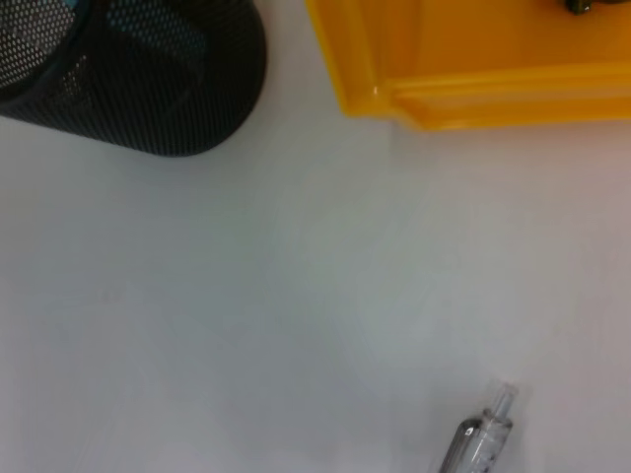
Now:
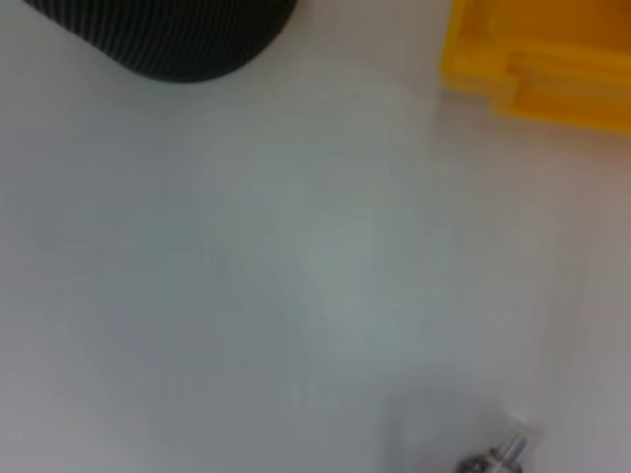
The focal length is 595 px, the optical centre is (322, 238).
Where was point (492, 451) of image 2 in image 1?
[485, 412]
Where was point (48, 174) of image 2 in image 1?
[111, 242]
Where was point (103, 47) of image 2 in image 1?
[128, 142]
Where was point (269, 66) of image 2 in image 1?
[257, 128]
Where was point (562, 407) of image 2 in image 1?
[539, 364]
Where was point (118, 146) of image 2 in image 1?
[157, 211]
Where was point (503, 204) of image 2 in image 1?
[458, 202]
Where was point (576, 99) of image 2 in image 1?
[470, 111]
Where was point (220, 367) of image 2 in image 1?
[257, 371]
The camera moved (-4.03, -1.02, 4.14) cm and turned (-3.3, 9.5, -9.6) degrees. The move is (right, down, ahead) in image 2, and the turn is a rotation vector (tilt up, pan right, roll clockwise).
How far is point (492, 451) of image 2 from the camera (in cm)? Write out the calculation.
Same point in image 1: (485, 412)
Lens distortion: small
Without the rotation = (485, 412) rotated by (3.3, -9.5, 9.6) degrees = (355, 387)
Disparity in x = 355 - 492 = -137 px
Pixels from centre = 355 - 322 = 33 px
Depth = (focal length · move right - pixels from centre · move ahead) / disparity = (595 · (-4.03) - 33 · 4.14) / (-137) = (-2397.85 - 136.62) / (-137) = -2534.47 / (-137) = 18.5 cm
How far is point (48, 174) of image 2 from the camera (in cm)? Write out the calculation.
Same point in image 1: (111, 242)
Lens distortion: small
Without the rotation = (111, 242) rotated by (3.3, -9.5, 9.6) degrees = (-3, 160)
Disparity in x = -3 - 48 = -51 px
Pixels from centre = -3 - 322 = -325 px
Depth = (focal length · move right - pixels from centre · move ahead) / disparity = (595 · (-4.03) - (-325) · 4.14) / (-51) = (-2397.85 - (-1345.5)) / (-51) = -1052.35 / (-51) = 20.6 cm
